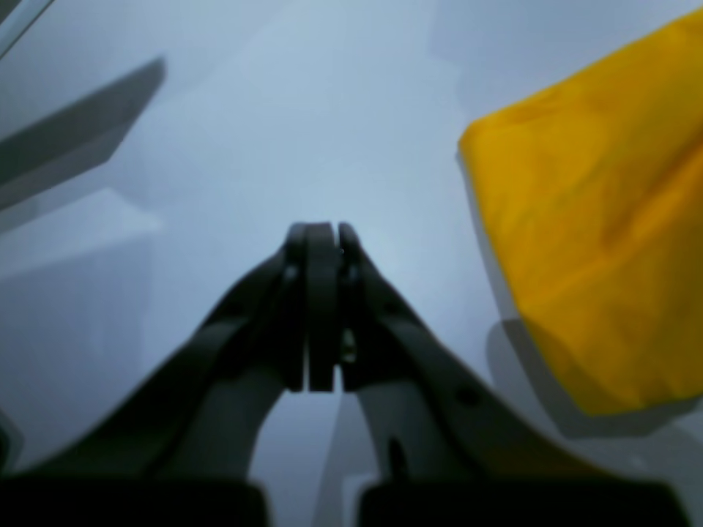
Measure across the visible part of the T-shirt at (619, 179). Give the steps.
Actual span ~ 16.8 cm
Edge pixels: (619, 50), (619, 412)
Apparent span = 412 - 50 = 362 px
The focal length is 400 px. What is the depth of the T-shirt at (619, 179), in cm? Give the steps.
Distance from the camera = focal length * actual span / apparent span = 400 * 16.8 / 362 = 18.6 cm
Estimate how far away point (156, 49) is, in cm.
39.5
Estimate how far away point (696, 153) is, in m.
0.17
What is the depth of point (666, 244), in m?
0.17
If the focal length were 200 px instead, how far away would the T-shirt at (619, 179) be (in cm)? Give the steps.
Distance from the camera = focal length * actual span / apparent span = 200 * 16.8 / 362 = 9.3 cm
